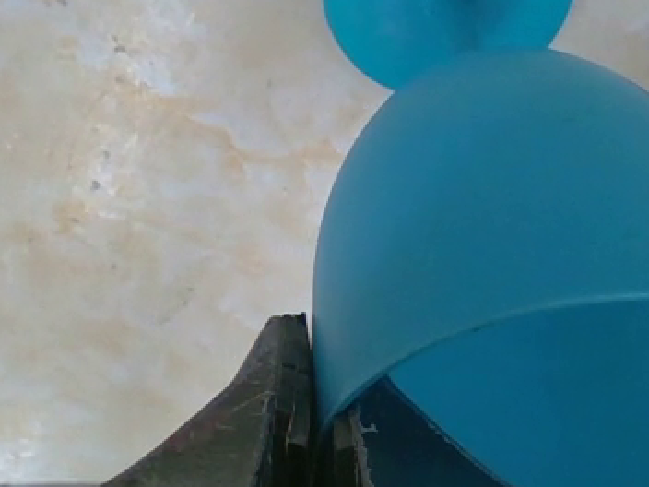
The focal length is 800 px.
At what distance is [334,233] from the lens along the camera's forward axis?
0.13 meters

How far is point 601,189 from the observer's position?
4.16 inches

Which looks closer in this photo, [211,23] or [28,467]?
[211,23]

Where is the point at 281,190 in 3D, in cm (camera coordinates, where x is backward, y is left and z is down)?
(-27.2, 1.5, -1.8)

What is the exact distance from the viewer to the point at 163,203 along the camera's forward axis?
273 millimetres

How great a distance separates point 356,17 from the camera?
0.783 feet

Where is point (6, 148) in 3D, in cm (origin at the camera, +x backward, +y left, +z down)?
(-26.4, 10.5, -3.1)

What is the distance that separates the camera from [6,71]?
0.25m

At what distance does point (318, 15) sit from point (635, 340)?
5.83 inches

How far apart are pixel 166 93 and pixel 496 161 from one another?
0.548ft

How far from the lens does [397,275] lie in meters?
0.11

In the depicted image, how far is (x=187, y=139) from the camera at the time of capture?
264 mm

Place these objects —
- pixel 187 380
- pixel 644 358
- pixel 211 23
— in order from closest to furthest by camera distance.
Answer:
pixel 644 358, pixel 211 23, pixel 187 380

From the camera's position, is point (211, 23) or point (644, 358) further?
point (211, 23)

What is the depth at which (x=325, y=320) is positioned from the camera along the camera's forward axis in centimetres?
11.5

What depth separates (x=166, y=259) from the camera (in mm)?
282

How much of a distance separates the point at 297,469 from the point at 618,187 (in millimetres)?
56

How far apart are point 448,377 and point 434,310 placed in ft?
0.19

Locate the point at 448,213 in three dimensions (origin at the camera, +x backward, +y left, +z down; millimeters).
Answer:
(-109, -17, -4)

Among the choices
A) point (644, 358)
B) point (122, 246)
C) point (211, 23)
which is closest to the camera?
point (644, 358)

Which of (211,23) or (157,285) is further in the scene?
(157,285)

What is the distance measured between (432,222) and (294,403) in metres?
0.03

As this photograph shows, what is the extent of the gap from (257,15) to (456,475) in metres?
0.20
